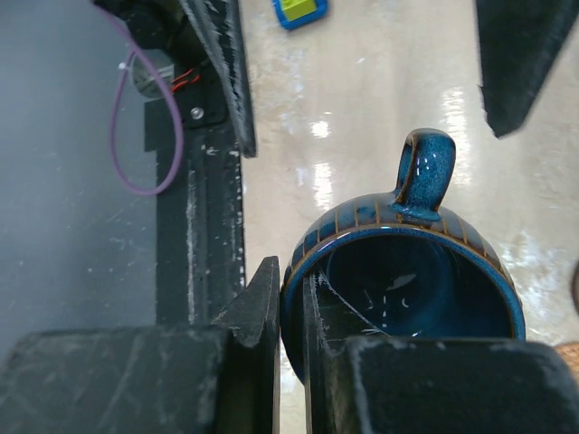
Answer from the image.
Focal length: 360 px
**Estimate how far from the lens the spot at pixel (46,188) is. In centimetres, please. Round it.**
I'd say 49 cm.

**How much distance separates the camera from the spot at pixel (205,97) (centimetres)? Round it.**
Close to 42 cm.

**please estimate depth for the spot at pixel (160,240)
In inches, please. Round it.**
The camera is 16 in from the spot at pixel (160,240).

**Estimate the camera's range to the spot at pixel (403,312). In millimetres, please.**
It's about 153 mm away.

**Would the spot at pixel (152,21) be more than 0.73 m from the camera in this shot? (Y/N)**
N

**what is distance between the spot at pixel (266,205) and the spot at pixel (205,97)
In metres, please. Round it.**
It's about 0.15 m.

